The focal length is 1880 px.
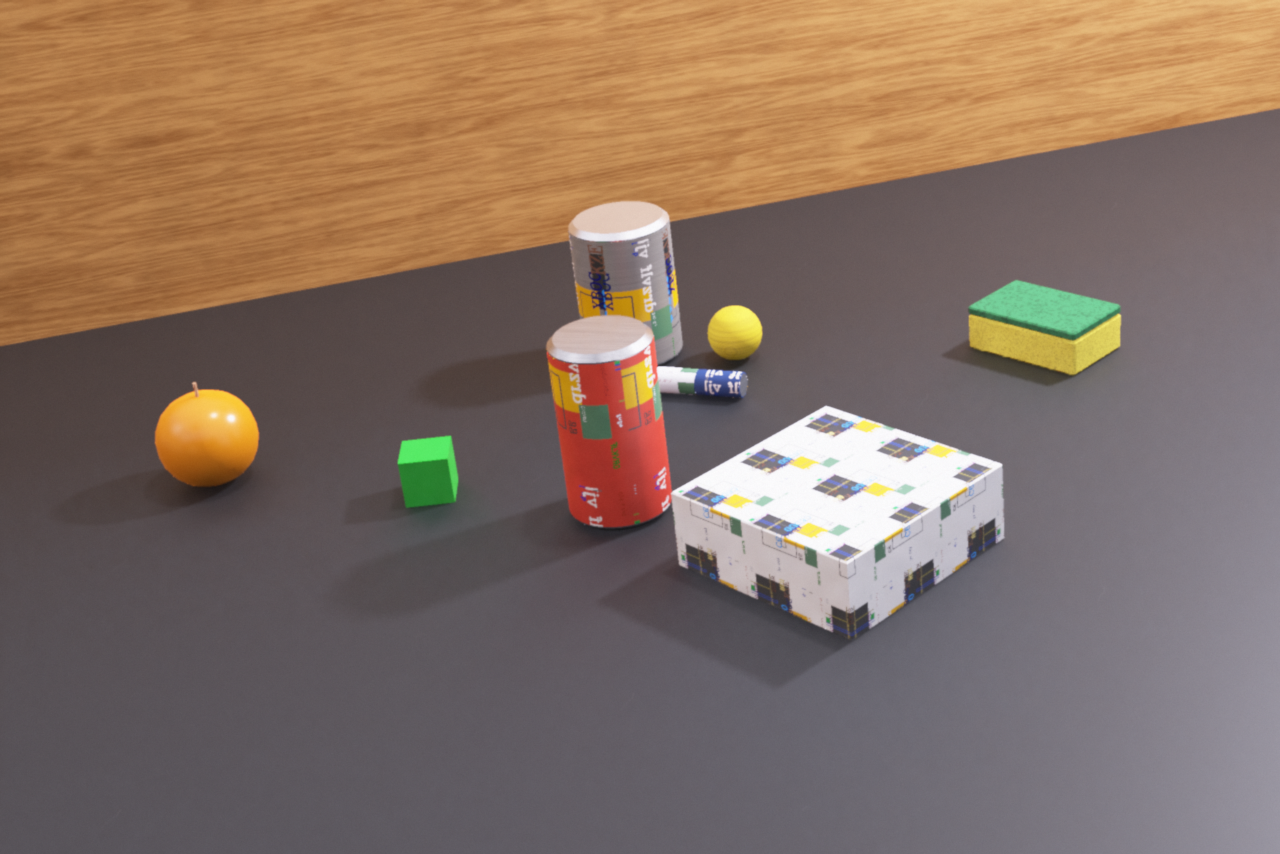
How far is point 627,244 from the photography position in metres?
1.342

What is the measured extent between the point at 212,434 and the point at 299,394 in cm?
16.5

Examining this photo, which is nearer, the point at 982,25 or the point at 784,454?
the point at 784,454

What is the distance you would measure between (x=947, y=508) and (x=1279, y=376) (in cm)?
33.5

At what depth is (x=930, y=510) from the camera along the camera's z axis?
1060mm

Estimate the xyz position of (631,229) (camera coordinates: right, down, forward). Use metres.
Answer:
(-0.006, -0.141, 1.345)

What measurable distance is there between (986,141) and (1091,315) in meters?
0.462

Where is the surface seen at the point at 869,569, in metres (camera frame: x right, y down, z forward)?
(0.126, 0.078, 1.034)

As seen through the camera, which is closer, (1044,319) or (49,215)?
(1044,319)

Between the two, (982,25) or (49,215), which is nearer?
(49,215)

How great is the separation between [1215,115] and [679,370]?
2.374ft

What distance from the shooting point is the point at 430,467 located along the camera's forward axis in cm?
122.7

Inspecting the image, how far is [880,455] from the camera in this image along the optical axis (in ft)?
3.687

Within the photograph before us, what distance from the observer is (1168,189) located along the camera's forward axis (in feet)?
5.269

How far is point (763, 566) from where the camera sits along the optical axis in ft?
3.522

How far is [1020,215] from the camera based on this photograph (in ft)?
5.215

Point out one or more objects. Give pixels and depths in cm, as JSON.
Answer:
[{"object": "battery", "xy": [702, 382], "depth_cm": 133.1}, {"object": "block", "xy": [428, 471], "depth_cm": 122.8}]

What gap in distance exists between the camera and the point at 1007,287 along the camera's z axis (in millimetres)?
1373
